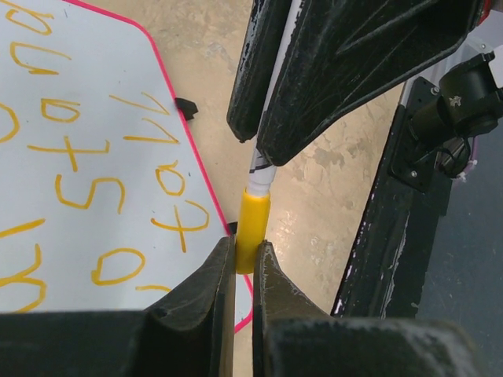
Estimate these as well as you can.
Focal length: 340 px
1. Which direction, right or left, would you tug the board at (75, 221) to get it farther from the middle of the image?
Left.
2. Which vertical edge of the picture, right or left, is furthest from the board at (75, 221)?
Right.
